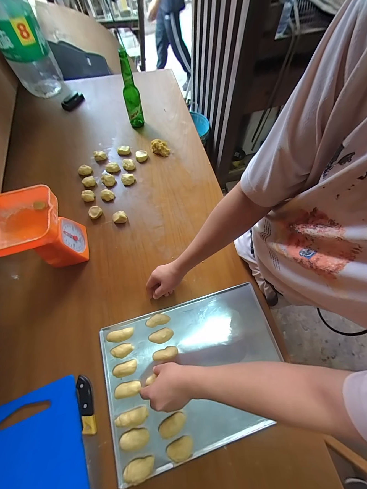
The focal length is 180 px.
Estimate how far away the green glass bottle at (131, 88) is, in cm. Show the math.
Edges: (119, 48), (140, 128)
Real span ≈ 31.7 cm
Span in the image = √((140 - 119)² + (128 - 48)²) = 83 px
Depth = focal length × real span / span in the image = 180 × 31.7 / 83 = 68.7 cm
